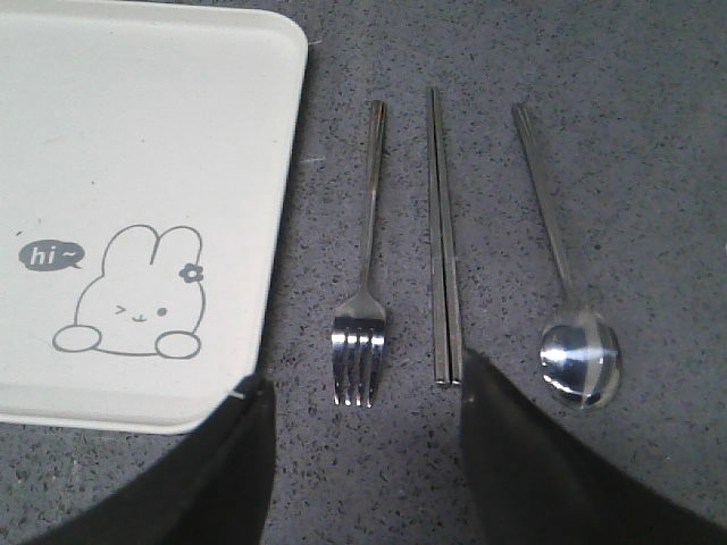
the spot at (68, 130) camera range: 32.1 cm
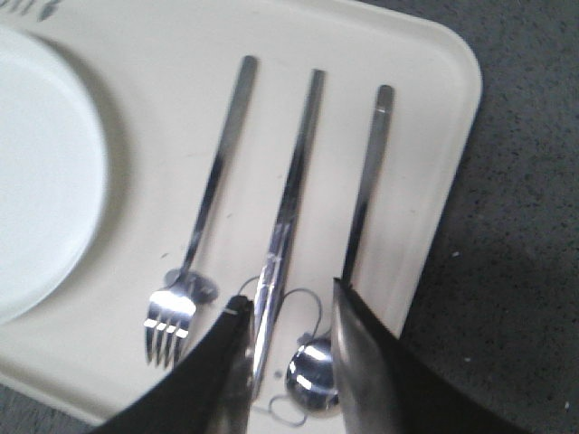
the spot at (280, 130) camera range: 25.1 cm
